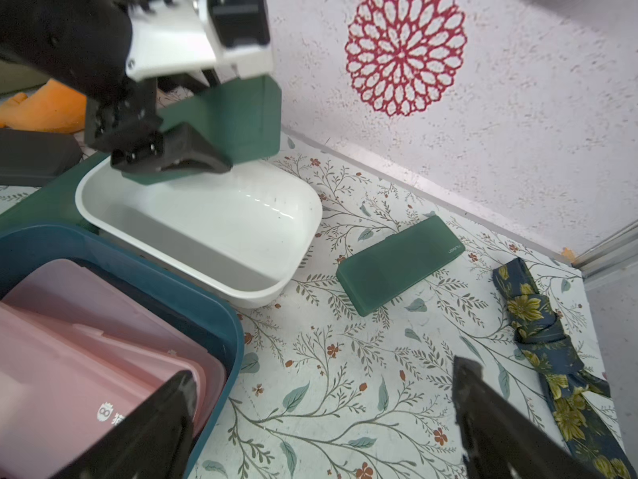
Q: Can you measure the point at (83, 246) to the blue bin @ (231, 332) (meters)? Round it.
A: Around 0.17 m
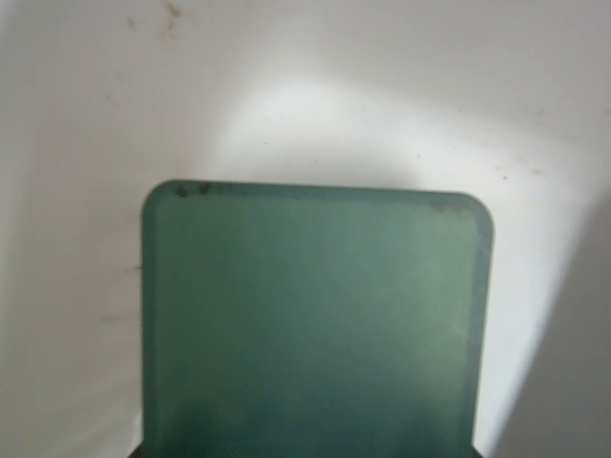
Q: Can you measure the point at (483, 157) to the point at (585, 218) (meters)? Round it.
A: Around 0.03 m
